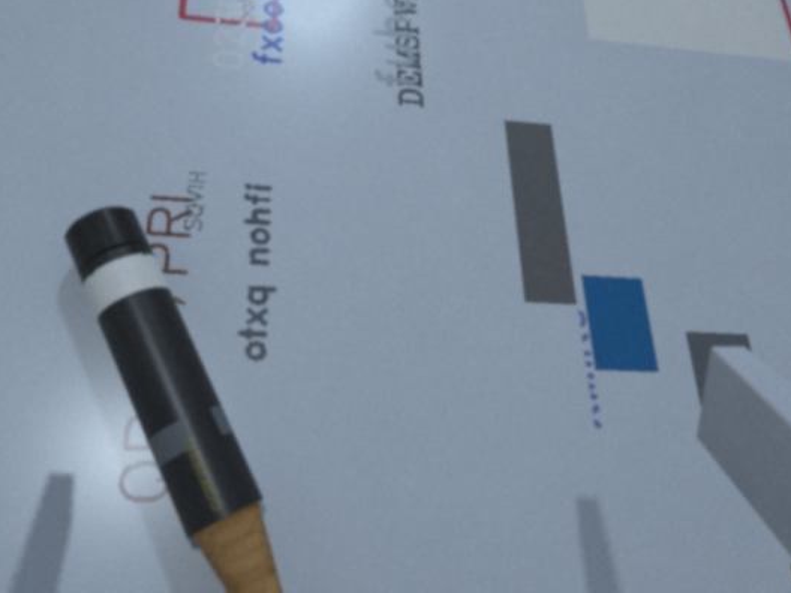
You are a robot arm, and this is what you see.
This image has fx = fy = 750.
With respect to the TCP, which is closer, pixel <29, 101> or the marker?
The marker
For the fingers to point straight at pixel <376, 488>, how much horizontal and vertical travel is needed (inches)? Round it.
Right: 0 inches and down: 2 inches
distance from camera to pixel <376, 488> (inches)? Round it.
Around 6 inches
